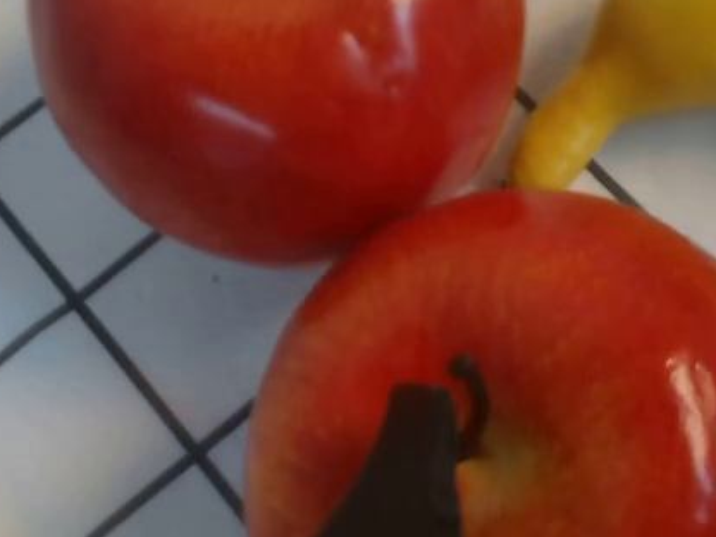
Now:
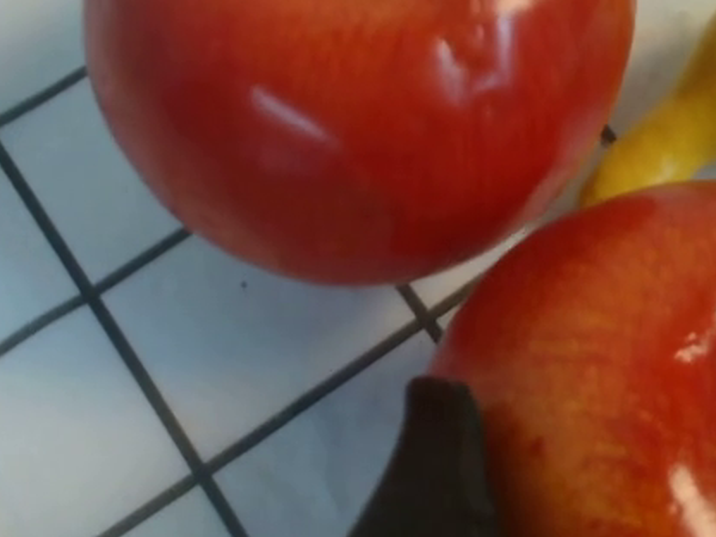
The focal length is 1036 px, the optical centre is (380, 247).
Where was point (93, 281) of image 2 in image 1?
[77, 288]
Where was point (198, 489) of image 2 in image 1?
[195, 467]
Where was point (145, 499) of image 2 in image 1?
[146, 479]
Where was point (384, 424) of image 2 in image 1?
hidden
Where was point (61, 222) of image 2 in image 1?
[41, 238]
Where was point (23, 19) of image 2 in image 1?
out of view
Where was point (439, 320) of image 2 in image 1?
hidden
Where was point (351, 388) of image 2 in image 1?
hidden
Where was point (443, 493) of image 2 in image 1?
on the gripper
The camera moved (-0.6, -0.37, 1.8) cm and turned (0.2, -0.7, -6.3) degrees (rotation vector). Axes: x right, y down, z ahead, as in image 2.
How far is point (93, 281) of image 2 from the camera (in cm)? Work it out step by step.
Same point in image 1: (77, 288)
Lens distortion: small
Without the rotation = (77, 288) rotated by (-0.2, 0.7, 6.3) degrees = (88, 259)
Shift in y = 259 - 281 = -22 px
Pixels from centre = 259 - 247 = 12 px
Depth = (focal length * move down - pixels from centre * move ahead) / shift = (1036 * (-0.37) - 12 * 1.8) / (-22) = (-383.32 - 21.6) / (-22) = -404.92 / (-22) = 18.4 cm
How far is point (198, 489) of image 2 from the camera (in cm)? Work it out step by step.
Same point in image 1: (195, 467)
Lens distortion: small
Without the rotation = (195, 467) rotated by (-0.2, 0.7, 6.3) degrees = (185, 449)
Shift in y = 449 - 489 = -40 px
Pixels from centre = 449 - 247 = 202 px
Depth = (focal length * move down - pixels from centre * move ahead) / shift = (1036 * (-0.37) - 202 * 1.8) / (-40) = (-383.32 - 363.6) / (-40) = -746.92 / (-40) = 18.7 cm
